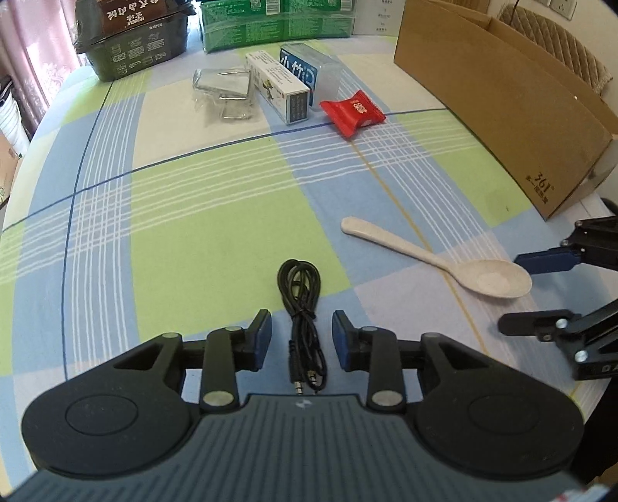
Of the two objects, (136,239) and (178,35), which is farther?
(178,35)

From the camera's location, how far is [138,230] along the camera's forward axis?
202 millimetres

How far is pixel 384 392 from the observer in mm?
63

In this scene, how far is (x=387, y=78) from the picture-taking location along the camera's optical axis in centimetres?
34.3

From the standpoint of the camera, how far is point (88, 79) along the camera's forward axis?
1.133 feet

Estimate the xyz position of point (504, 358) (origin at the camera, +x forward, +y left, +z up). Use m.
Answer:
(0.164, -0.148, -0.082)

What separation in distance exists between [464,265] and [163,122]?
0.33 m

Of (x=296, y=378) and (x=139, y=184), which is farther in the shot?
(x=139, y=184)

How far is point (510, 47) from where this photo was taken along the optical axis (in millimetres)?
180

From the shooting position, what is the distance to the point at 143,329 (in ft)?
0.54

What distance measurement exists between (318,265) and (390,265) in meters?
0.05

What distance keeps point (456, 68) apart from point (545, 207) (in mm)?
195

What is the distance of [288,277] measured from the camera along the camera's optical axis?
180 millimetres

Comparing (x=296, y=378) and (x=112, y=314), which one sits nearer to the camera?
(x=296, y=378)

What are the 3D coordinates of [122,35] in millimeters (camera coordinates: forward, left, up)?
(267, 263, 306)

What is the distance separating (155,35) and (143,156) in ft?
0.80

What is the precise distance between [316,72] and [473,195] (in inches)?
7.62

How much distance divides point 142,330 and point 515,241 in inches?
12.38

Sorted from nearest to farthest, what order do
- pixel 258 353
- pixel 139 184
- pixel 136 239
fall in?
pixel 258 353, pixel 136 239, pixel 139 184

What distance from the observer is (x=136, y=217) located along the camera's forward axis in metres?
0.21

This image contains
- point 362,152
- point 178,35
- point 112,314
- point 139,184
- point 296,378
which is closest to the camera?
point 296,378

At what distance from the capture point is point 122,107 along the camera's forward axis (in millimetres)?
289

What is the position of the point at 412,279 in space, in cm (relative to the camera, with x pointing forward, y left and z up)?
(19.3, -7.7, -2.3)
